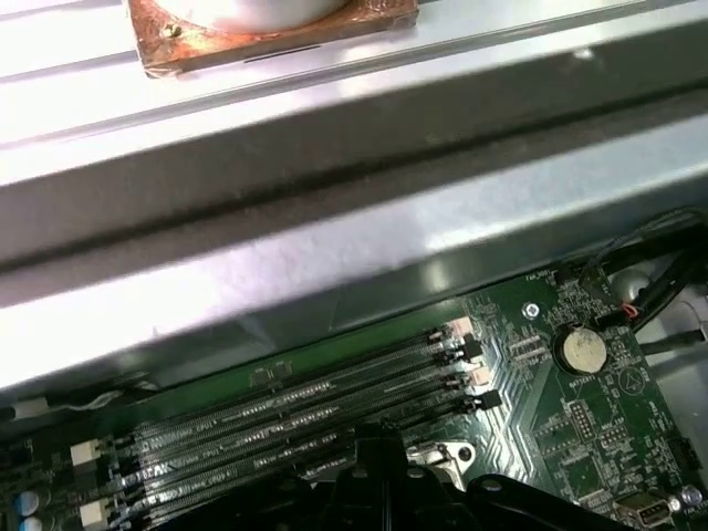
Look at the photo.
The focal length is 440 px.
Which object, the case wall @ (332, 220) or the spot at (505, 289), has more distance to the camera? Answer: the spot at (505, 289)
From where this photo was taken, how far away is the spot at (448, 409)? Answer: 7 inches
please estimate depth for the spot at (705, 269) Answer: 9 inches
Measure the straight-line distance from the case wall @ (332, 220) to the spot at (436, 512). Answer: 3 inches
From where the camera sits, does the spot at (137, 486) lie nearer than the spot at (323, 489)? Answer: no
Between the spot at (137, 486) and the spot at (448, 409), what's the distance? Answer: 5 inches
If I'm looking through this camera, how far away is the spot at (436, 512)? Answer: 4 inches
